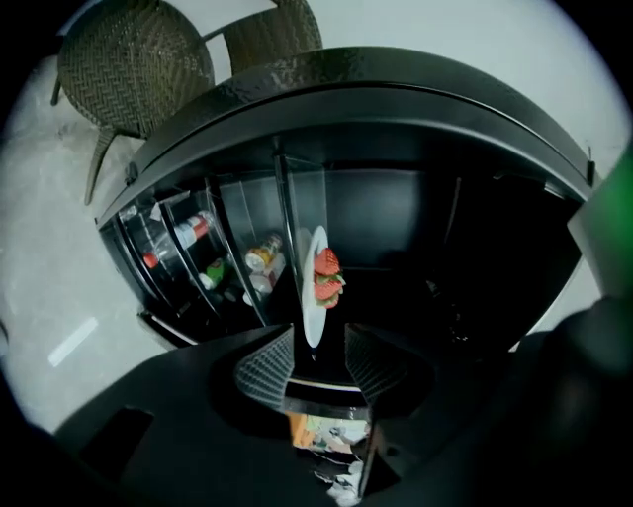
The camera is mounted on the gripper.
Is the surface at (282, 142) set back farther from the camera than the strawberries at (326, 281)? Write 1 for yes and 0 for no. 0
